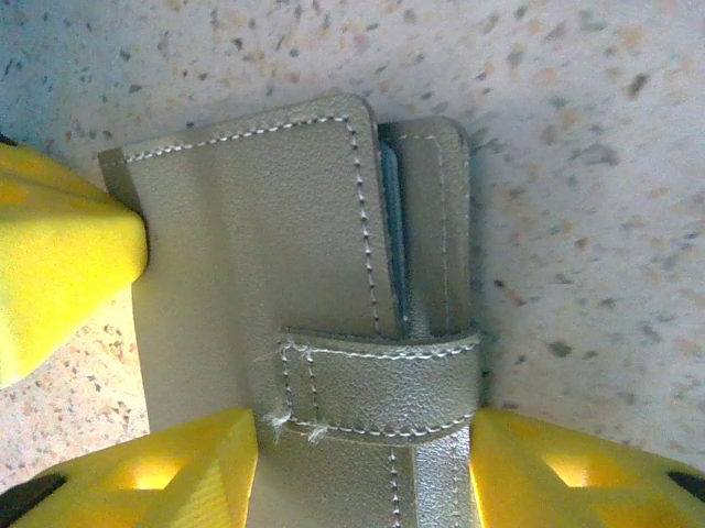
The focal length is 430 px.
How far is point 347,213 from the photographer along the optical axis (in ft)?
0.248

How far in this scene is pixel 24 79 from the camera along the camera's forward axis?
4.45 inches

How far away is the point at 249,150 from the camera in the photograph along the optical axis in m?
0.081

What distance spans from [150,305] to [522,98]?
9.4 centimetres

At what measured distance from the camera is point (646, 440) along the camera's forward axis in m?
0.082

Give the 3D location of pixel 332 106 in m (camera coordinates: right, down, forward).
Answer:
(-0.004, -0.027, 0.072)

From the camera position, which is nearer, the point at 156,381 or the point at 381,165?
the point at 381,165

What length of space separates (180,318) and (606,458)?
9.0 centimetres

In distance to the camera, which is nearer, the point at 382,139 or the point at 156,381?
the point at 382,139

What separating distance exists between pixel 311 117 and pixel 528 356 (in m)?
0.062

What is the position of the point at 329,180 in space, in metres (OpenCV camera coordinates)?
(-0.004, -0.015, 0.075)

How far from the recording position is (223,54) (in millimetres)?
93

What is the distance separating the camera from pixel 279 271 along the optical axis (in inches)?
3.32

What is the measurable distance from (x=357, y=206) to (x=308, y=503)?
6.6 cm

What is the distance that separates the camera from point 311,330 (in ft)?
0.275

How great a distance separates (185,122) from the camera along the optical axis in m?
0.100

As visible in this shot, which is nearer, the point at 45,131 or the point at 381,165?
the point at 381,165
